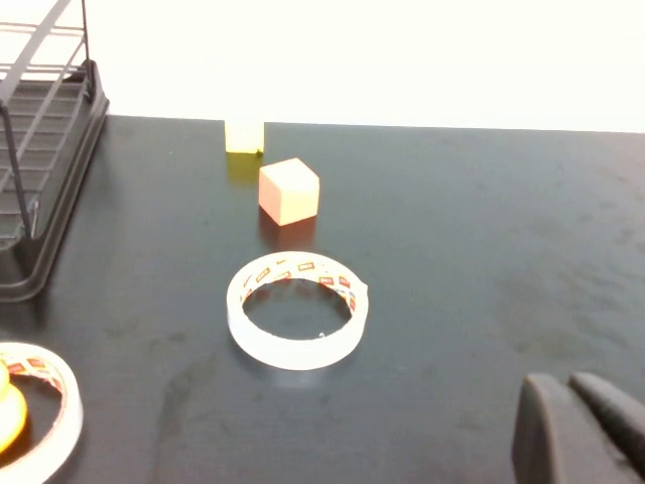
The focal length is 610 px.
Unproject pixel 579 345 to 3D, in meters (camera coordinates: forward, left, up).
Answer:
(0.423, -0.178, -0.062)

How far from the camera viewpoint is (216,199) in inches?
19.96

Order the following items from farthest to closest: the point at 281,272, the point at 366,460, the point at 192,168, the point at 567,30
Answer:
the point at 567,30 > the point at 192,168 > the point at 281,272 > the point at 366,460

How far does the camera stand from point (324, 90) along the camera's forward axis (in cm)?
63.1

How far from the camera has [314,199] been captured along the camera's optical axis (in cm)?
48.9

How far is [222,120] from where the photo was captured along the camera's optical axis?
604 millimetres

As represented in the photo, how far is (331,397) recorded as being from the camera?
36.8 cm

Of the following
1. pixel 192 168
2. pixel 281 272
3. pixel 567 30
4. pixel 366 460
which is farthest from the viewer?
pixel 567 30

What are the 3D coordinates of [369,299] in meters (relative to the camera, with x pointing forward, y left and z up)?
(0.435, -0.035, -0.032)

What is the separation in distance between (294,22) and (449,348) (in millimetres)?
357

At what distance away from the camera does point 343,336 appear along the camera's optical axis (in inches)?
15.06

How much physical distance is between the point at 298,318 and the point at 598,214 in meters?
0.307

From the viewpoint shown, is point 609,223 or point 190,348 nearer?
point 190,348

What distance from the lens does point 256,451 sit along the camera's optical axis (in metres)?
0.336

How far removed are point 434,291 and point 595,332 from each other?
0.114 m

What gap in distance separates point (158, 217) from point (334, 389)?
0.678 feet

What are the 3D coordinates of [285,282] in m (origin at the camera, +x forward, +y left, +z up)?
(0.438, 0.025, -0.020)

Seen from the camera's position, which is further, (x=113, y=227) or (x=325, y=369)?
(x=113, y=227)

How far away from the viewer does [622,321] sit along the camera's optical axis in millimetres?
447

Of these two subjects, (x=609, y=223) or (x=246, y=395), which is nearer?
(x=246, y=395)

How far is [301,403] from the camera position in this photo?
0.362 meters

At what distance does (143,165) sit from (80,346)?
0.205 metres

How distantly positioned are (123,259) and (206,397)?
0.449ft
